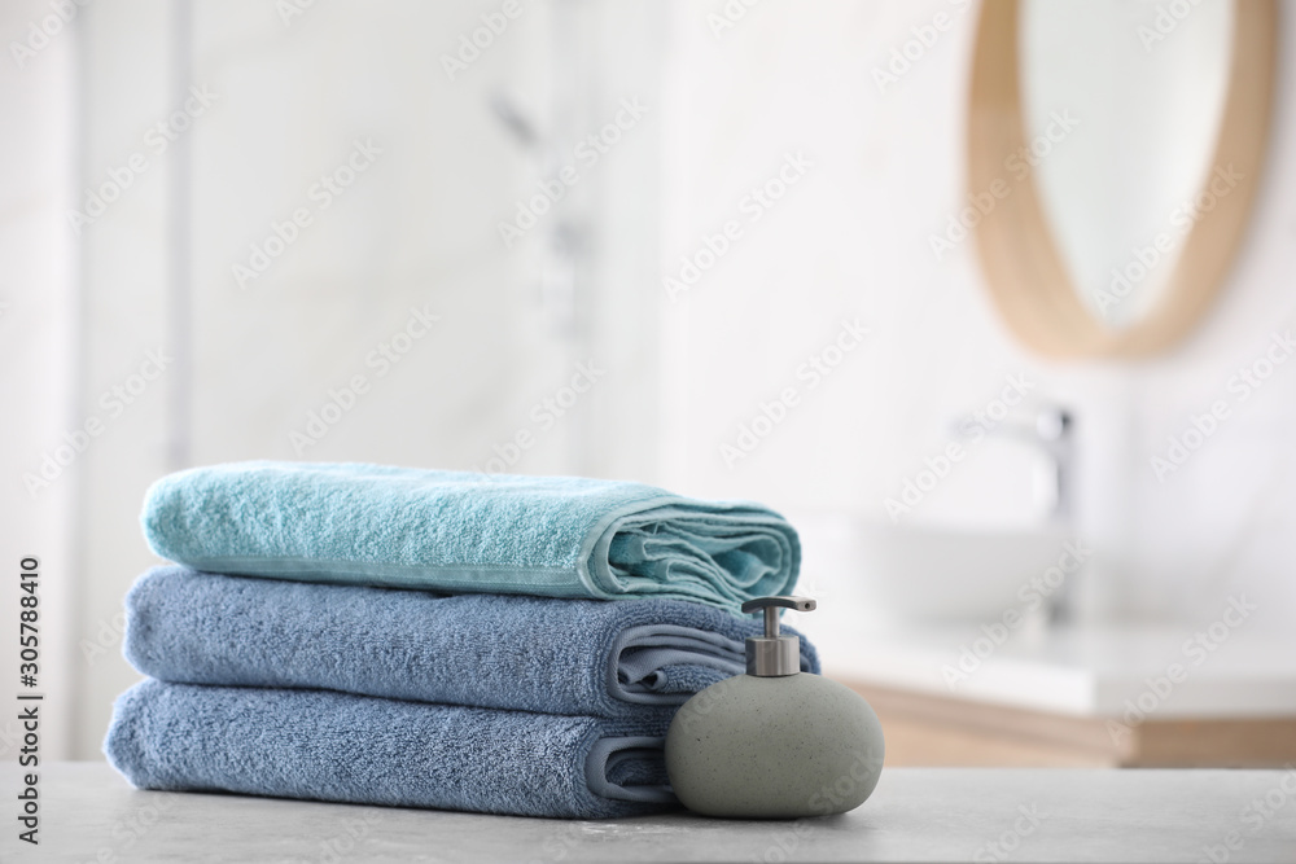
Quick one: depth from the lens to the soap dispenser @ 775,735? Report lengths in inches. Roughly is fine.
40 in

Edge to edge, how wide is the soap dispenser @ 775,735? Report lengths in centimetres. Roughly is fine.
10 cm

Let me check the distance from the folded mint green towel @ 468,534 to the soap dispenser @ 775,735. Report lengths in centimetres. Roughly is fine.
18 cm

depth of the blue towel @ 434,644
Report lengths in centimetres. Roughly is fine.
105 cm

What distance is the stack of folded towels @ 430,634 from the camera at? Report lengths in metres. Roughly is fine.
1.05 m

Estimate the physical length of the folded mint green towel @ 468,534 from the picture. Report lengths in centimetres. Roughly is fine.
33 cm

